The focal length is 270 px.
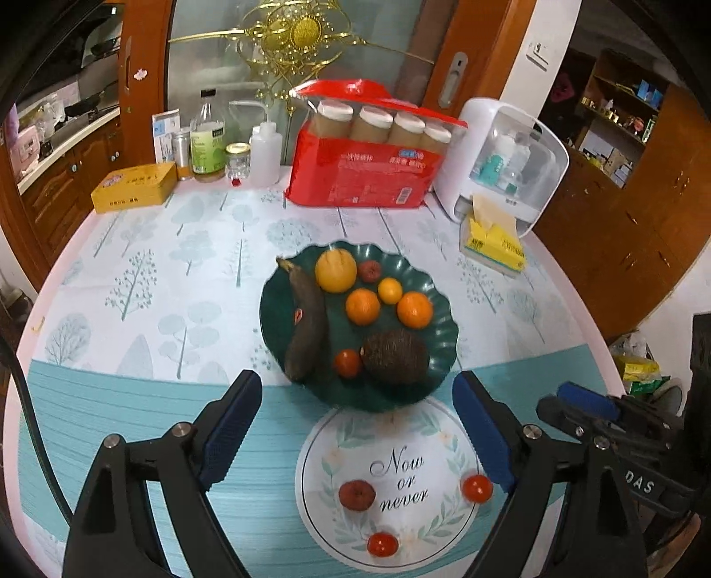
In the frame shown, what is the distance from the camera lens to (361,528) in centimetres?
19.0

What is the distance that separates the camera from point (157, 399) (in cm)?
21.7

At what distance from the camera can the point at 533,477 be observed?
0.05 metres

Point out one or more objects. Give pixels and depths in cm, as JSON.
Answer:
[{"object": "blackened banana", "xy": [307, 325], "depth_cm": 27.8}, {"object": "large yellow-orange citrus", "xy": [336, 270], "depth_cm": 32.1}, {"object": "round printed mat", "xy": [391, 485], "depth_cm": 22.3}, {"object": "yellow tin", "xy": [133, 187], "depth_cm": 35.6}, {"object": "dark rough avocado", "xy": [396, 356], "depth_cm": 25.4}, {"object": "yellow tissue pack", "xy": [493, 245], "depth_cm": 45.6}]

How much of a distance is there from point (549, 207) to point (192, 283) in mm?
2399

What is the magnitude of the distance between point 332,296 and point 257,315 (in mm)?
97

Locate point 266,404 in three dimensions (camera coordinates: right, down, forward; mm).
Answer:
(-87, 103, 251)

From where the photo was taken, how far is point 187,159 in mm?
433

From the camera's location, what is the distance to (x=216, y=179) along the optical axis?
1.568 feet

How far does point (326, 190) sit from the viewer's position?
0.45 metres

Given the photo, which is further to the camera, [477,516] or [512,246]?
[512,246]

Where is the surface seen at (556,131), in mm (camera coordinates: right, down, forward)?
(1714, -1436, 1487)

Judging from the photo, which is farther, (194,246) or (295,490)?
(194,246)

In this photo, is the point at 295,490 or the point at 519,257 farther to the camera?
the point at 519,257

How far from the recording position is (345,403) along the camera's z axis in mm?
248

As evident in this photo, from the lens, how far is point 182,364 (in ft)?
0.82

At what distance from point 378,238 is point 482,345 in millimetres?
243

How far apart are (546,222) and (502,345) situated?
6.841ft
